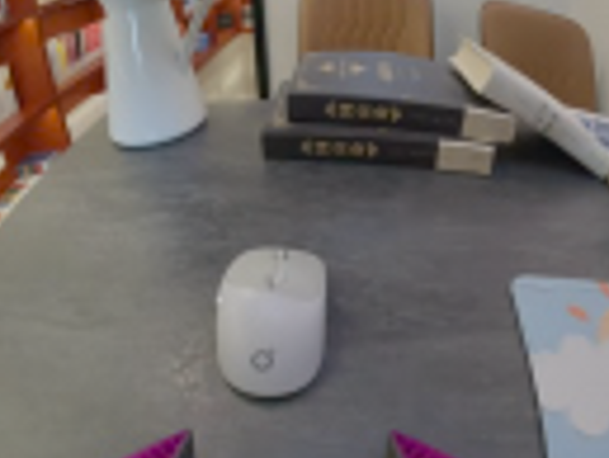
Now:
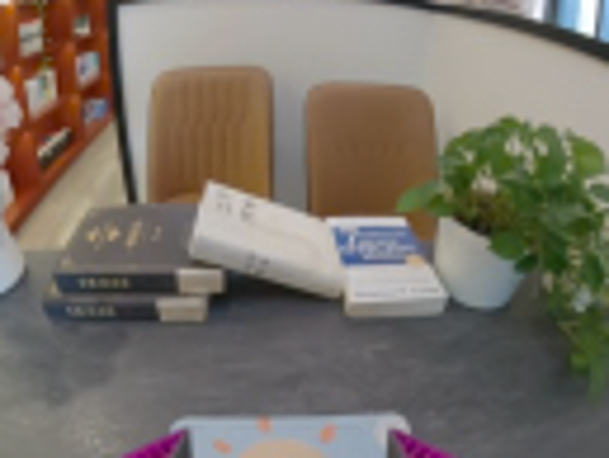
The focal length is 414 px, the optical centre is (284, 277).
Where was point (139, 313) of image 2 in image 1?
[408, 156]
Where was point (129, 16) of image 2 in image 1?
out of view
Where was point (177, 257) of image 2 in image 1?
[454, 95]
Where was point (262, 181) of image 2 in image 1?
hidden
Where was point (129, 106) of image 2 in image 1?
[270, 12]
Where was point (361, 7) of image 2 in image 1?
out of view
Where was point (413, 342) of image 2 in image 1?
out of view
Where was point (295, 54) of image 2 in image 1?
out of view
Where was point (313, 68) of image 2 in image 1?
out of view
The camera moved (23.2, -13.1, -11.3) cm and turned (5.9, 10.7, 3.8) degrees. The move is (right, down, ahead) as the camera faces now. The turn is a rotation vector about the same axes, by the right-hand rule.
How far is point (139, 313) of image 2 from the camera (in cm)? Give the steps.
Match in image 1: (408, 156)
Lens distortion: too large to triangulate
Depth by eye ≈ 52.0 cm
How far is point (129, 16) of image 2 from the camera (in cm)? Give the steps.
Match in image 1: out of view, so can't triangulate
Depth by eye ≈ 114.5 cm
